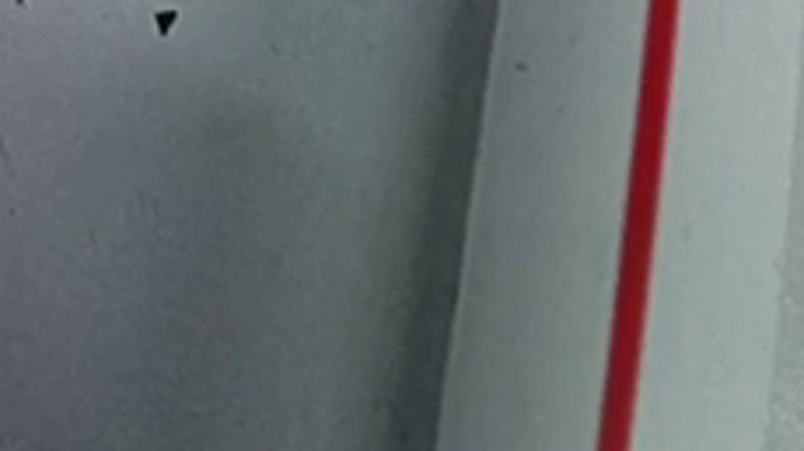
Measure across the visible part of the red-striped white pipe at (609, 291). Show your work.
Real size ~ 2.7 cm
Endpoints: (464, 272), (772, 314)
Size in pixels = sqrt((772 - 464)**2 + (314 - 272)**2) = 311 px
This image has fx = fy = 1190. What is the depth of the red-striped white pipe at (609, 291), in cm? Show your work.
Depth = focal length * real size / size in pixels = 1190 * 2.7 / 311 = 10.3 cm
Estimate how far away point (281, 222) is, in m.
0.11
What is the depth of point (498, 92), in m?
0.11
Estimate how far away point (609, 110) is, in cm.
10.4
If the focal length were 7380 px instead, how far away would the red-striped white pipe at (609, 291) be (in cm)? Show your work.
Depth = focal length * real size / size in pixels = 7380 * 2.7 / 311 = 64.1 cm
